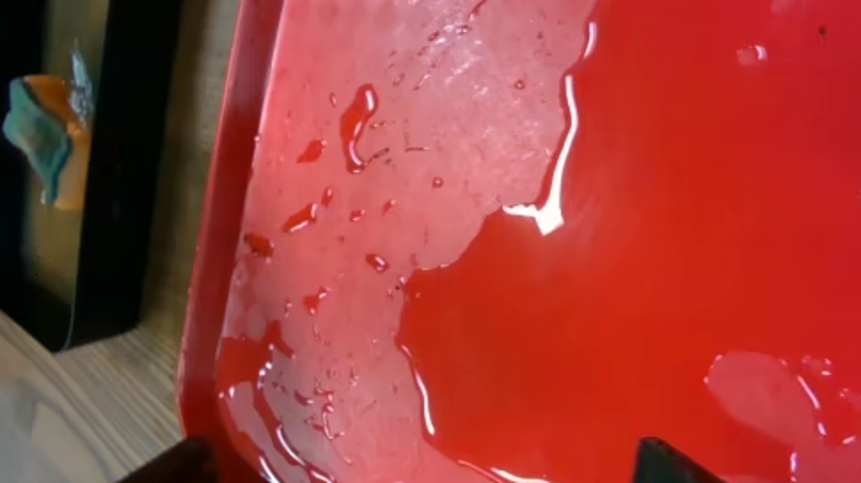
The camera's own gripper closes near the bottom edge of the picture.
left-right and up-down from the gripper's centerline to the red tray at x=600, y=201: Right 5.8 centimeters, up 0.7 centimeters
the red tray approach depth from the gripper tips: 10.8 centimeters
